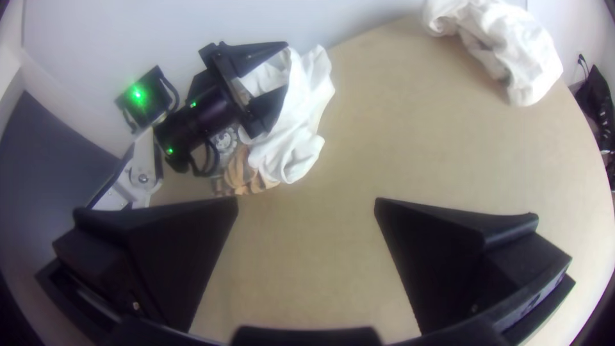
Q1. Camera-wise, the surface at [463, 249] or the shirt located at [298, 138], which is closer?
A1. The surface at [463, 249]

